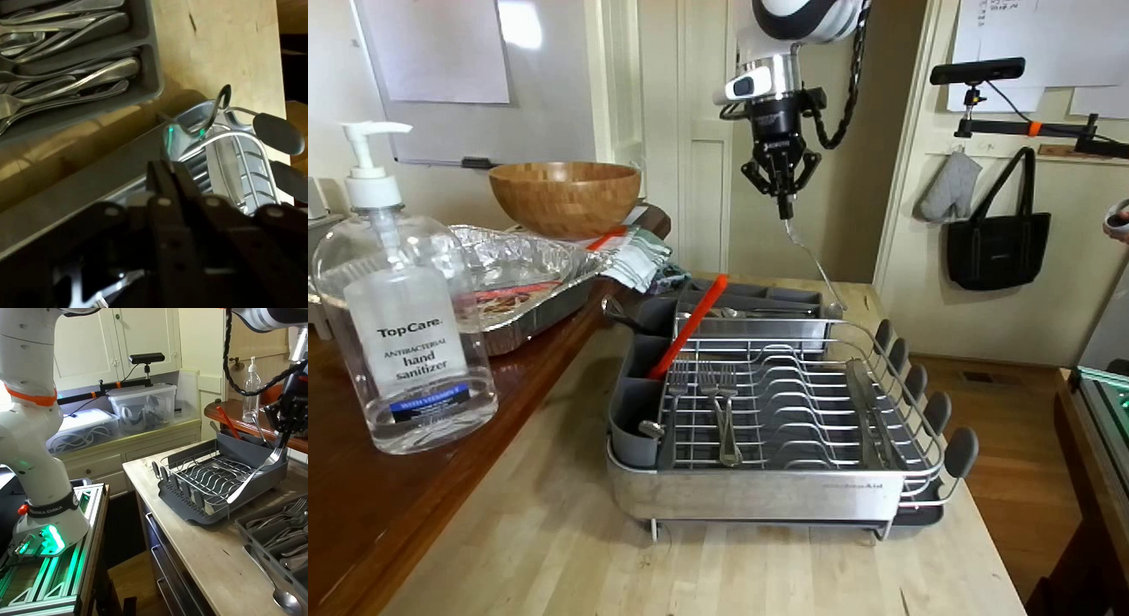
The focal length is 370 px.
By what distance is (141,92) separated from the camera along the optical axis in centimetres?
40.0

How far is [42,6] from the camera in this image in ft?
1.124

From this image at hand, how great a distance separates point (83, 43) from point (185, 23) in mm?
119

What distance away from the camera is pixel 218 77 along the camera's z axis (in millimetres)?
466

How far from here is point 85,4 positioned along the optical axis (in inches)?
14.28

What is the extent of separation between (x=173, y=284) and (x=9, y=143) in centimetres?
31.5

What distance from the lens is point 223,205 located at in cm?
13.0

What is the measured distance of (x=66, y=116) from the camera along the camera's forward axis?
0.376 meters

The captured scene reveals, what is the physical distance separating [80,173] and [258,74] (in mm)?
255

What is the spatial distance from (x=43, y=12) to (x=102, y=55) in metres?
0.069

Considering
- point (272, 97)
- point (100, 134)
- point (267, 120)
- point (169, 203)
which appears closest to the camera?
point (169, 203)

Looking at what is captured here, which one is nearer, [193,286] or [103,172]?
[193,286]

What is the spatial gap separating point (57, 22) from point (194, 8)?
15.7 cm

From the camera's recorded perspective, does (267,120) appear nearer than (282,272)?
No

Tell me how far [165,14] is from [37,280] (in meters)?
0.374

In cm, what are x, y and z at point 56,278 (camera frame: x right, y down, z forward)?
(-2.5, 3.2, 9.4)

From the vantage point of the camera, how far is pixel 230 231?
107 millimetres

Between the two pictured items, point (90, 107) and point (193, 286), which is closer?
point (193, 286)

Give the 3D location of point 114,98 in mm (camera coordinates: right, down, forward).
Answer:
(-42, -60, 397)

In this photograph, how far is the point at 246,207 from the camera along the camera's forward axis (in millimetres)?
489

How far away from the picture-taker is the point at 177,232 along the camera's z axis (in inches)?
4.10

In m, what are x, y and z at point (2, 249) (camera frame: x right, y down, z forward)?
(-0.136, 0.086, 0.323)

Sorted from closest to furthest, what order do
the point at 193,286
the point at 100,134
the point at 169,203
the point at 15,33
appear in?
1. the point at 193,286
2. the point at 169,203
3. the point at 15,33
4. the point at 100,134
